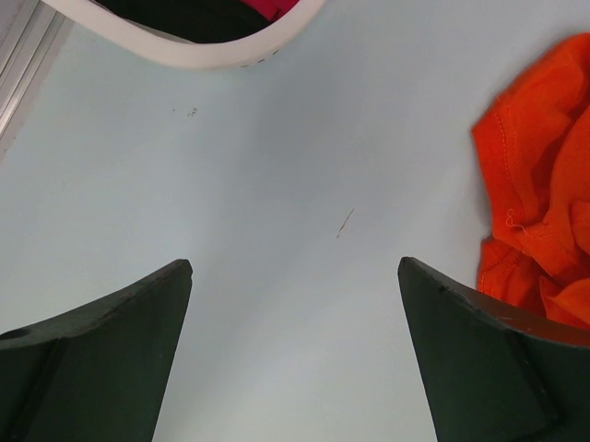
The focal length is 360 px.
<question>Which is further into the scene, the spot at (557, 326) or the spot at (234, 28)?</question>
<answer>the spot at (234, 28)</answer>
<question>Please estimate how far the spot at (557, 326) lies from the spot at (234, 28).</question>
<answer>22.9 cm</answer>
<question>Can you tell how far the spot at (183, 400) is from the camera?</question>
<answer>28.7 cm</answer>
